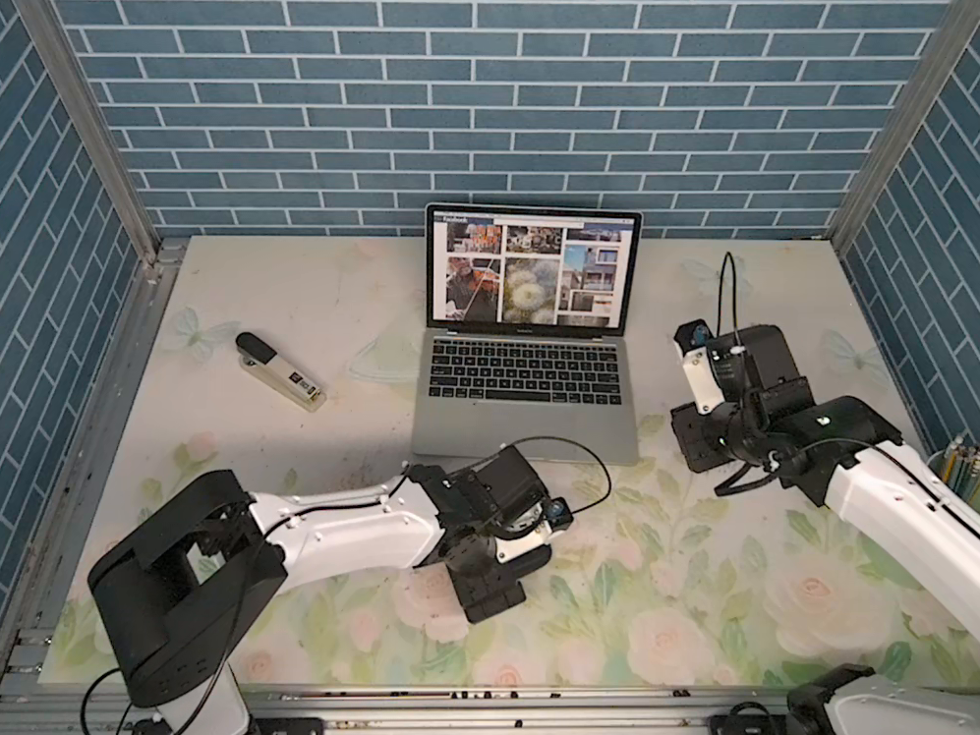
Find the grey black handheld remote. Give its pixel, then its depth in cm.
(257, 356), 102.3 cm
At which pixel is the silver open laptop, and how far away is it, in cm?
(561, 278), 104.7 cm
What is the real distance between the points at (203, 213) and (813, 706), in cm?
108.3
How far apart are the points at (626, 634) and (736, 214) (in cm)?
72.2
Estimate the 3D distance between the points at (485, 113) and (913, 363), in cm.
74.0
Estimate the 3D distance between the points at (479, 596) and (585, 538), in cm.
19.4
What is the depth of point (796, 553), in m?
0.901
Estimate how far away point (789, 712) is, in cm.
68.1
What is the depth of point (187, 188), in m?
1.183
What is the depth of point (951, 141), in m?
0.989
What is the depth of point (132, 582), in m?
0.469
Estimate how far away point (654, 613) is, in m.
0.850
